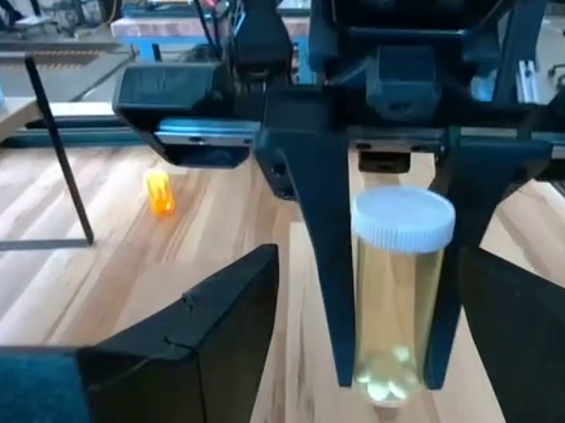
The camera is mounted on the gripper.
**Which side edge of the image does the white cap at [404, 214] manage to be nearer to than the small bottle at [159, 188], right or left?**
right

**If a detector's box slid from the small bottle at [159, 188] onto the white cap at [404, 214] by mistake, did it slide left or right?**
right

**Pulled directly away from the camera, would the small bottle at [159, 188] lead the way ahead of the white cap at [404, 214]?**
yes

**To get the white cap at [404, 214] sharp after focusing on the small bottle at [159, 188], would the focus have to move closer in?**
yes

